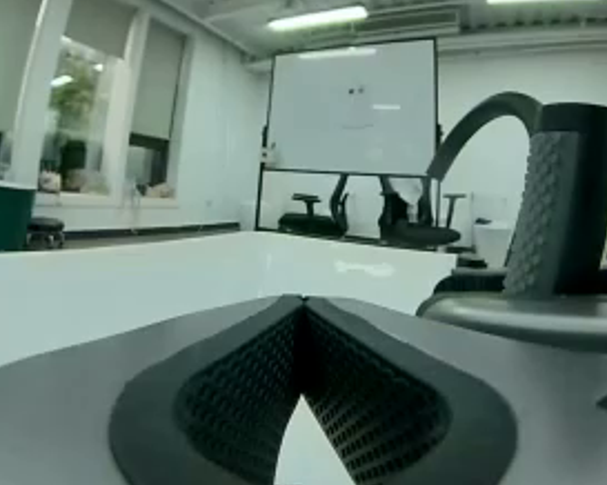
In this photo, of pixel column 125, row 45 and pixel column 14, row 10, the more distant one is pixel column 125, row 45.
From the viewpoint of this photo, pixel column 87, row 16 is 2.37m away.
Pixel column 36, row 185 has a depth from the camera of 2.42m.
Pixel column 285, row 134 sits 2.16m from the camera.
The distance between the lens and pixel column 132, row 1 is 2.61m.
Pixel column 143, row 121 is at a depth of 3.31m.
